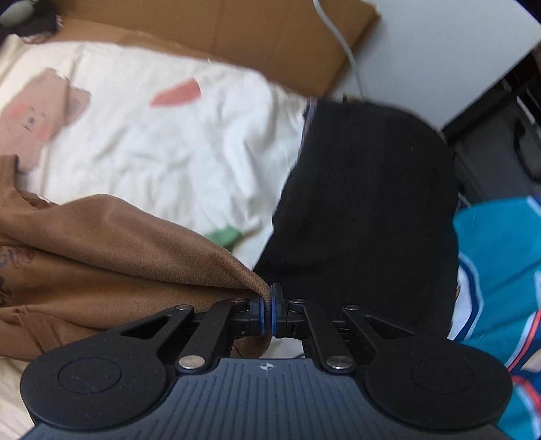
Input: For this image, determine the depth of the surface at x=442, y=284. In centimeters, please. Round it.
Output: 26 cm
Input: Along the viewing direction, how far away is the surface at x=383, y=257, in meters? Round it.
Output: 0.23 m
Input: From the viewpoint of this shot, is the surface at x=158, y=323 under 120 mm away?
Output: yes
